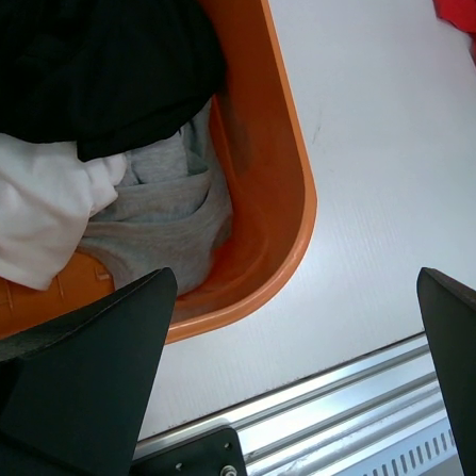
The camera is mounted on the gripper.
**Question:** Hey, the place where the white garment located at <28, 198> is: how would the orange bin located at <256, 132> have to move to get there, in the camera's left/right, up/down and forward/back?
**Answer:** 0.135m left / 0.046m down / 0.030m back

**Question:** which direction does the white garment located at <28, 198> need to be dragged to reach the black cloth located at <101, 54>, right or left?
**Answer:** right

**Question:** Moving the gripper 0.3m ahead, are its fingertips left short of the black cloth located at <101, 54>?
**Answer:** nope

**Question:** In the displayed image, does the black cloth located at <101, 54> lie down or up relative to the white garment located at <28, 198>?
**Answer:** up

